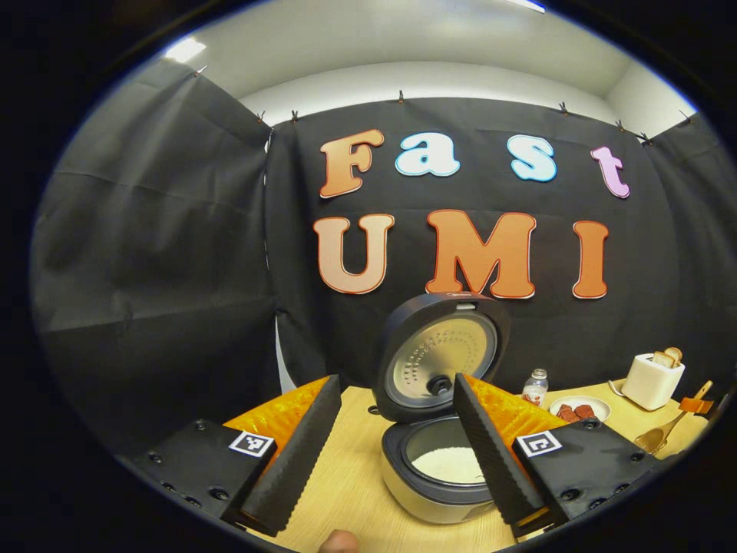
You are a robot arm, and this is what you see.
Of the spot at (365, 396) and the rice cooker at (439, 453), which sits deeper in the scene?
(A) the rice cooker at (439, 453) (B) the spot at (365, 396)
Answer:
B
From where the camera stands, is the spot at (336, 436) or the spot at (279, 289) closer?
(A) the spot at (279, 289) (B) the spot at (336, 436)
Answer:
B
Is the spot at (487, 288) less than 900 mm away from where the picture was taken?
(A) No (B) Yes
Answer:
B
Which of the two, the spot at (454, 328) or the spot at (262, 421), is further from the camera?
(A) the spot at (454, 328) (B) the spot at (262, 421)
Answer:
A
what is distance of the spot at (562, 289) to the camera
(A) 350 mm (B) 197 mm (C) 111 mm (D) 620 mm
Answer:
D
